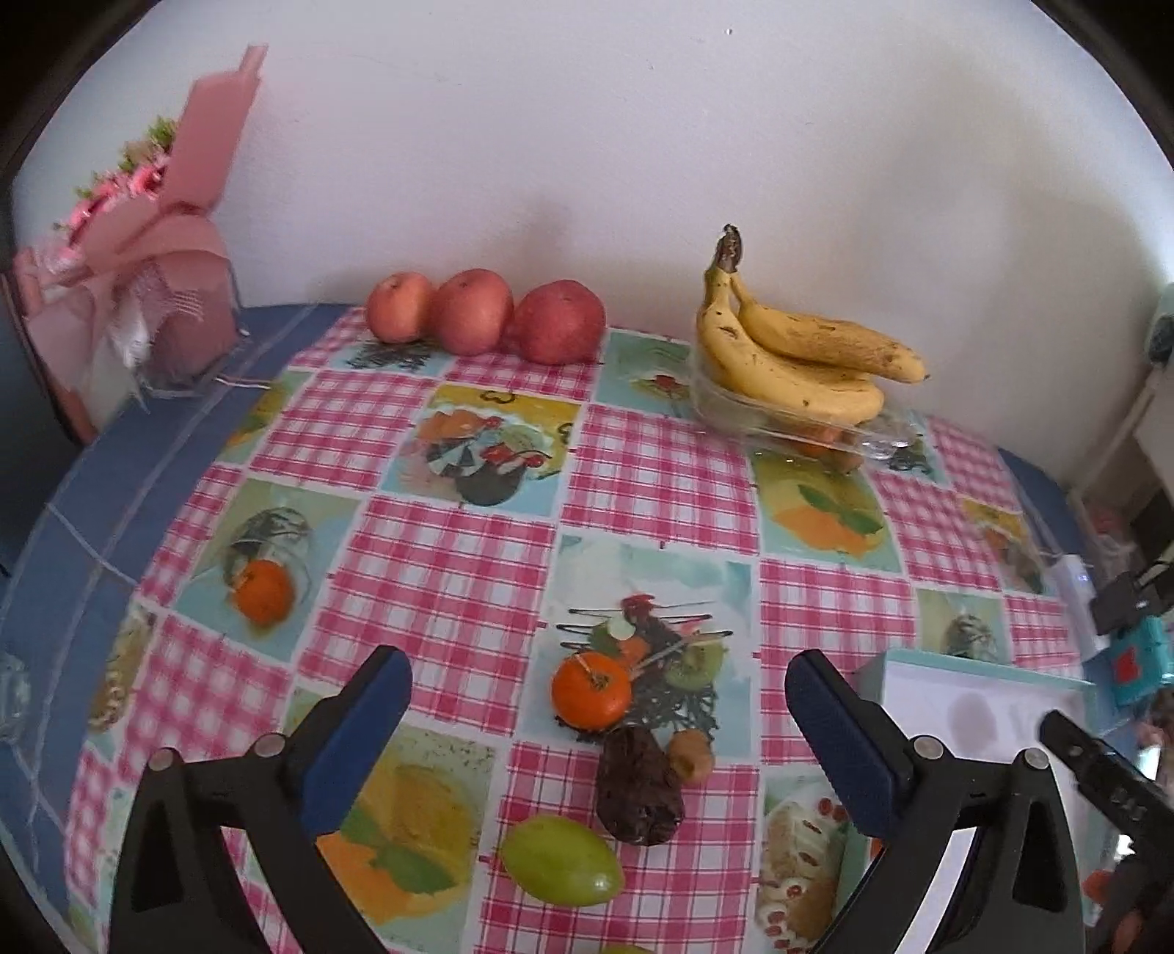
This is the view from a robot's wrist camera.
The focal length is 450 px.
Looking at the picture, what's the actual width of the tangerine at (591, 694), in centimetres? Close to 3.8 centimetres.
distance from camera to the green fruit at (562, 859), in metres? About 0.136 metres from the camera.
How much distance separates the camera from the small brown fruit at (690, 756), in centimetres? About 17.8 centimetres.
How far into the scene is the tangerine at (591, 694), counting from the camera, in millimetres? Depth: 186 millimetres.
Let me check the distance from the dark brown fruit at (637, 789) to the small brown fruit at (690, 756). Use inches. Roughly 1.2 inches.
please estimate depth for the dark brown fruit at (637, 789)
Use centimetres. Roughly 16.1 centimetres from the viewpoint.
